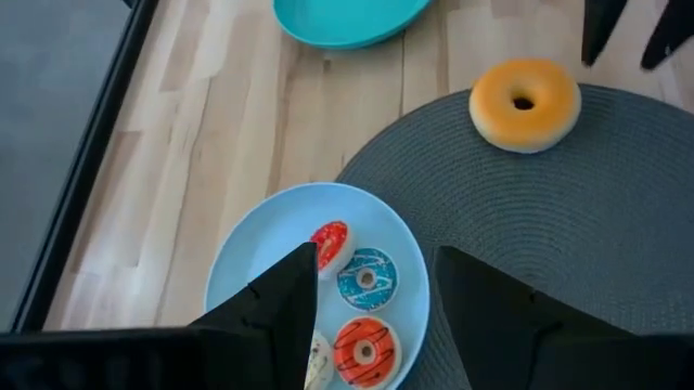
Prompt: Which horizontal direction must the donut itself travel to be centred in the picture?
Response: left

Prompt: Looking at the photo, should the gripper move up or down to increase its distance from the donut?
Response: down

Prompt: How far should the light blue plate at column 266, row 234 move left/right, up/down and forward/back, in the camera's frame, to reach where the donut at column 525, row 103 is? (Unit: m) Count left and up and forward as positive.
Response: (-0.218, 0.110, -0.030)

